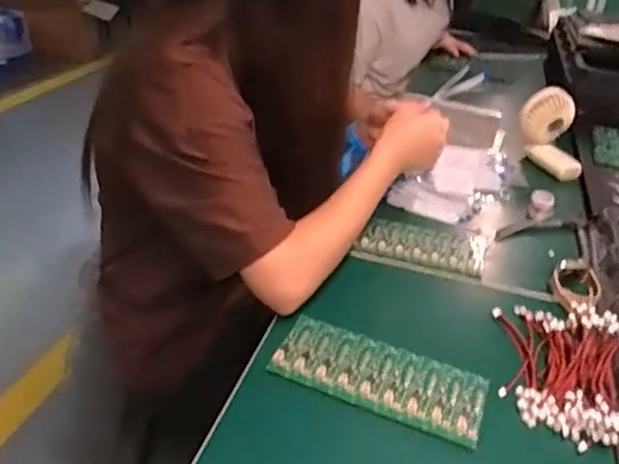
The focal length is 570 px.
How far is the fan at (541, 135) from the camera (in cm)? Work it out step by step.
Edges: (550, 86), (559, 181)
Physical size: about 15.4 cm
Size in pixels = sqrt((559 - 550)^2 + (181 - 86)^2) = 95 px
Depth = focal length * physical size / size in pixels = 570 * 15.4 / 95 = 92.4 cm
